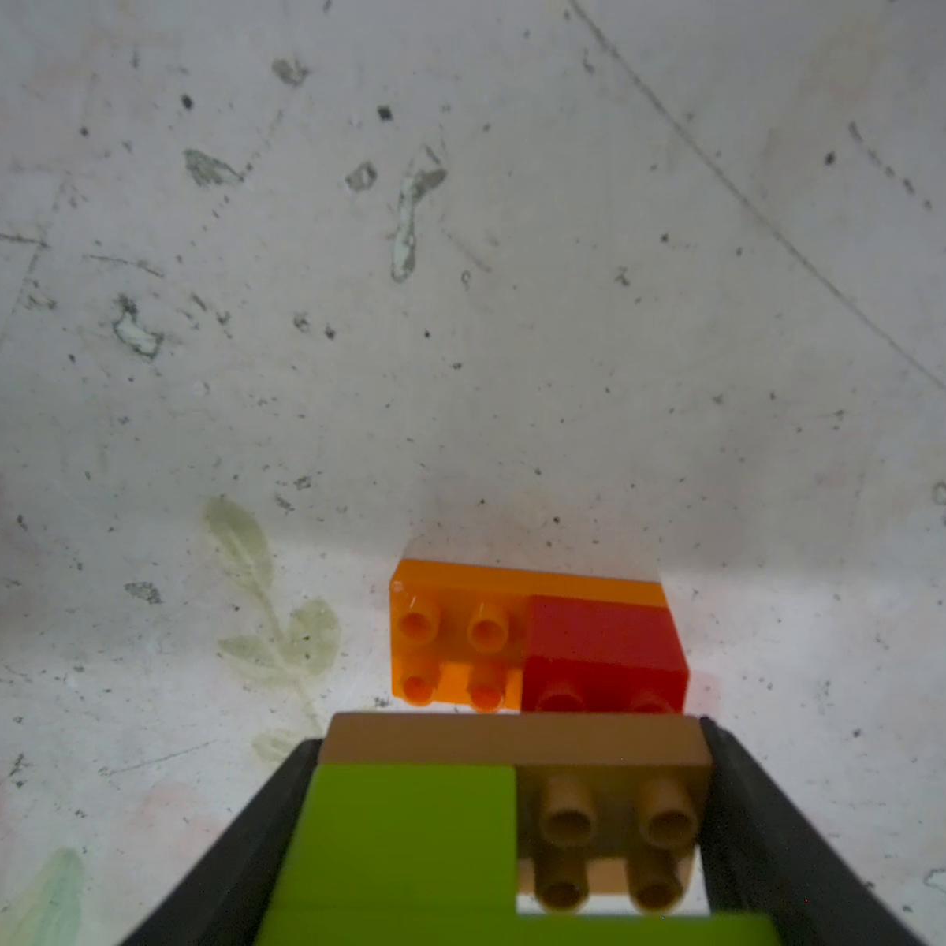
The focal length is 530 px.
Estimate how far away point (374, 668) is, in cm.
14.1
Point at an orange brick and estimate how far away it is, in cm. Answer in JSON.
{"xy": [459, 608], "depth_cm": 12.1}
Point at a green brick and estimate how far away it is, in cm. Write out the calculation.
Position in the image: (406, 832)
Edge pixels: (293, 837), (516, 838)
Size in pixels = √((516 − 293)² + (838 − 837)²) = 223 px
Actual size ≈ 3.1 cm
Distance from the camera = focal length × actual size / size in pixels = 530 × 3.1 / 223 = 7.4 cm
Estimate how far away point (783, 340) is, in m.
0.107
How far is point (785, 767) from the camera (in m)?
0.140
